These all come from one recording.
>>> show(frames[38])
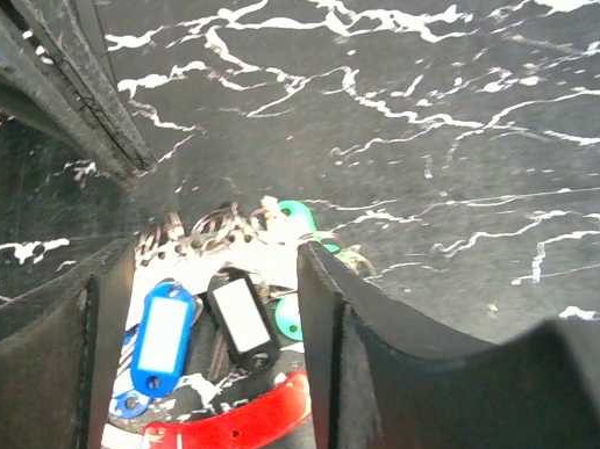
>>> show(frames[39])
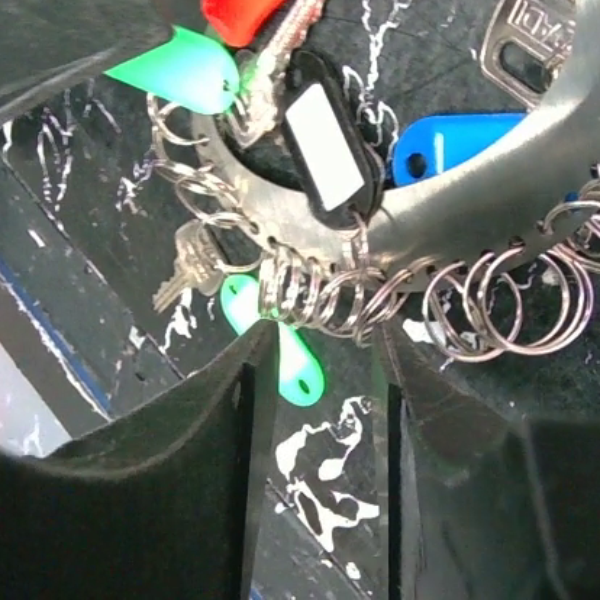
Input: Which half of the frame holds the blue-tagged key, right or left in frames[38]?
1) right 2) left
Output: 2
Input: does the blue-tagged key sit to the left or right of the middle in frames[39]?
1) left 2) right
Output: 2
